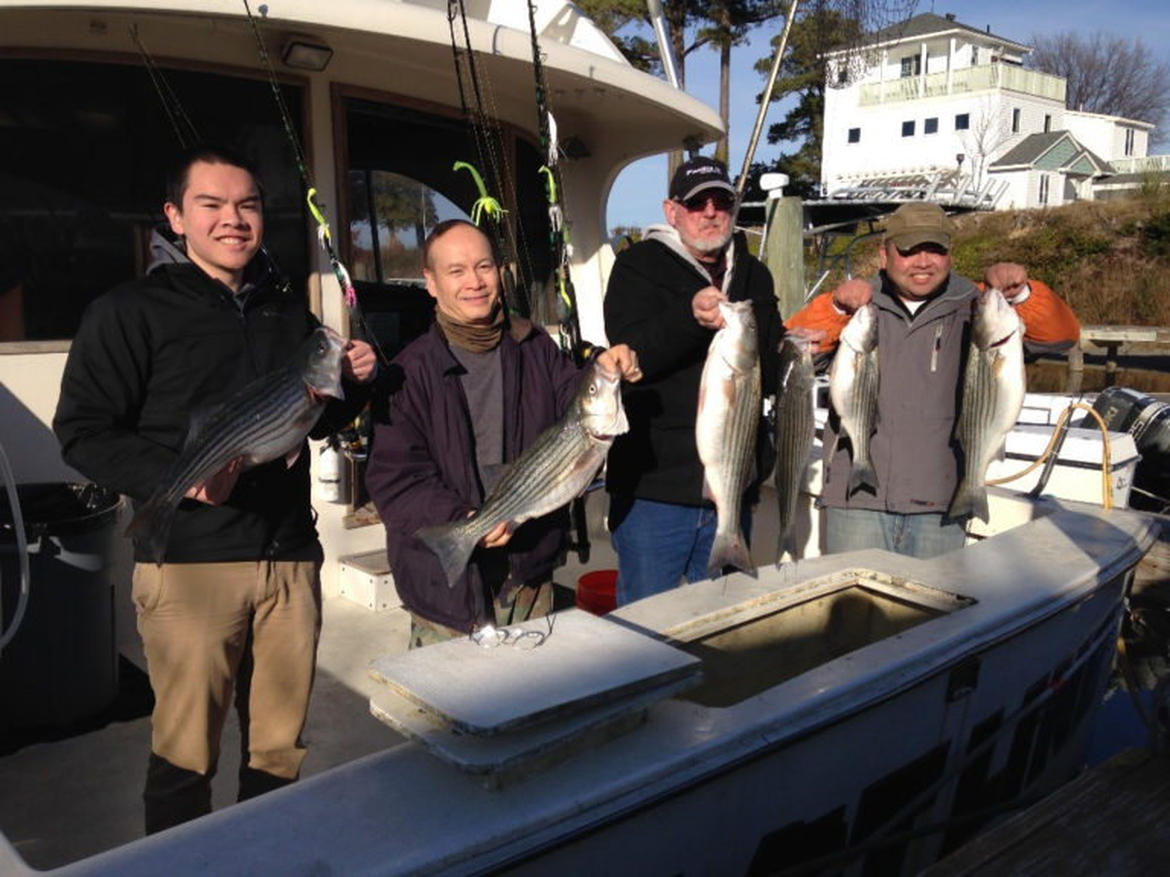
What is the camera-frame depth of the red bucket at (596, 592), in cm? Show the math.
Edges: (596, 570), (596, 615)
Actual size parallel to the image plane ≈ 24.3 cm
Size in pixels = 615 − 570 = 45 px
Focal length ≈ 880 px
Depth = focal length × actual size ÷ size in pixels = 880 × 24.3 ÷ 45 = 475.2 cm
